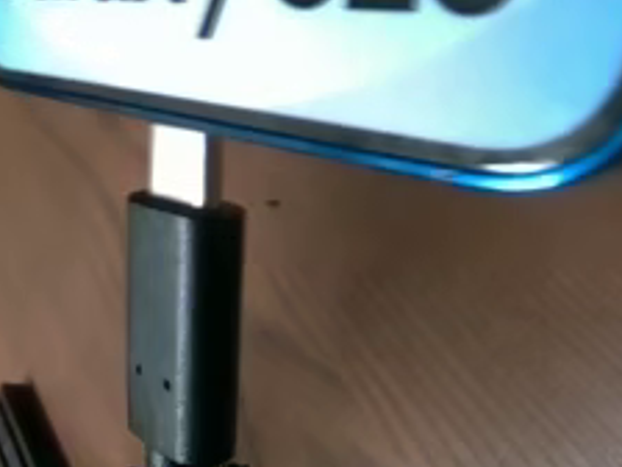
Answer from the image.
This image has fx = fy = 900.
Farther one, point (x=279, y=101) or point (x=556, y=359)? Return JSON.
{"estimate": "point (x=556, y=359)"}
Does point (x=51, y=26) fall at a range of less than 50 millimeters from the camera? Return JSON.
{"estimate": false}
Let me know the depth of point (x=93, y=232). (in mm) Return JSON.
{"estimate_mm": 591}
Which is farther out, point (x=176, y=95) or point (x=373, y=187)? Return JSON.
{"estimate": "point (x=373, y=187)"}
Estimate the distance between the camera and point (x=426, y=29). (in mm) Return JSON.
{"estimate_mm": 59}
How far is it from point (x=93, y=232) over to point (x=176, y=95) in mm? Return JSON.
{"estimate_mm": 536}
